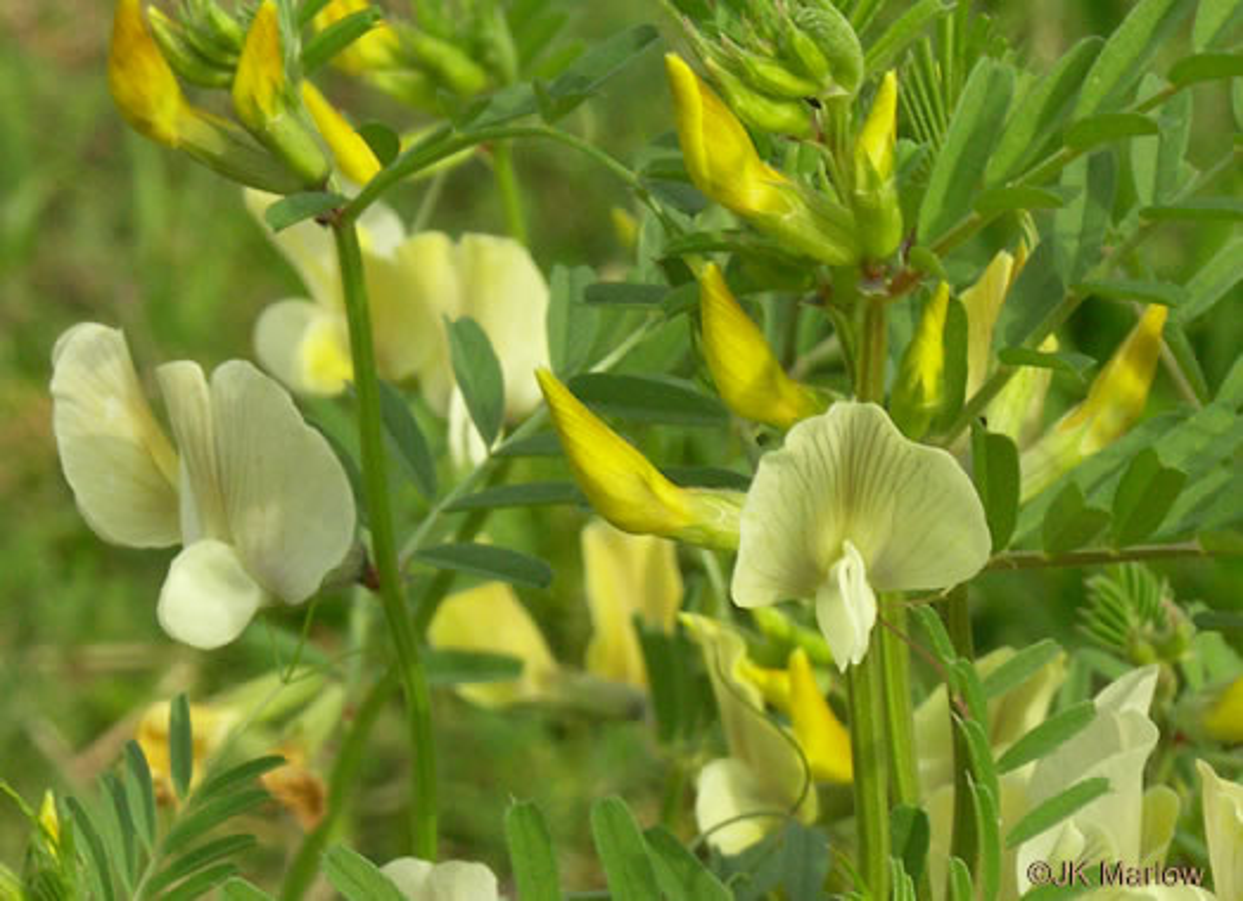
Prompt: How long is the pea-like flower at (202,482) from one end to the other?
(A) 2.9 centimeters
(B) 7.3 centimeters
(C) 4.6 centimeters
Response: A

Prompt: the green stem at (385,539), width
(in cm)
Response: 0.2 centimeters.

Prompt: width of the flower wing petal at (278,484) (cm)?
Response: 1.0 centimeters.

Prompt: width of the pea-like flower at (202,482) (cm)?
Response: 1.8 centimeters.

